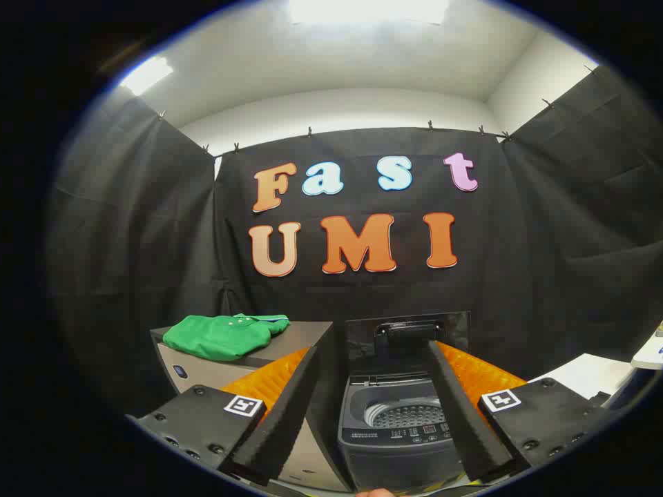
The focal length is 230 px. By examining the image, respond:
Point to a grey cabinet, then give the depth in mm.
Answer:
(301, 333), 544 mm

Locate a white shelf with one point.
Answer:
[653,355]

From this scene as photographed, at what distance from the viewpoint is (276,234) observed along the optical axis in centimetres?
129.8

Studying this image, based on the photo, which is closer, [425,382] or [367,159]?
[425,382]

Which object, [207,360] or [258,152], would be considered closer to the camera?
[207,360]

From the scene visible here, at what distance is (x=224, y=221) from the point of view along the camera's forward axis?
54.18 inches

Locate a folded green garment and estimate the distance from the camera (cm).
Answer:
(223, 335), 42.4 cm

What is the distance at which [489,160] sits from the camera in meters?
1.10

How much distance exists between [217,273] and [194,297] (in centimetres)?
23.8

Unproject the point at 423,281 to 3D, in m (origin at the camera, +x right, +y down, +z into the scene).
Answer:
(0.468, 0.198, 1.085)

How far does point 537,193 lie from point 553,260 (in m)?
0.48

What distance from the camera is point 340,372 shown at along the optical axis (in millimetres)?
637

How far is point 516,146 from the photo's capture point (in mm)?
1019

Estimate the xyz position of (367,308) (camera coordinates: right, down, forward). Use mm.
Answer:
(178, 361, 1128)

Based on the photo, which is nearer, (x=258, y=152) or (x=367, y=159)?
(x=367, y=159)

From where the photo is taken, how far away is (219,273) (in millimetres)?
1296

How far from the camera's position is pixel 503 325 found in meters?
0.92

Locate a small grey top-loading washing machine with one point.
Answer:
(401, 431)

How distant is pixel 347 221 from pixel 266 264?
53.7 centimetres

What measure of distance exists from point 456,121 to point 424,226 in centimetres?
112.8

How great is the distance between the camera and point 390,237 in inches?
45.65
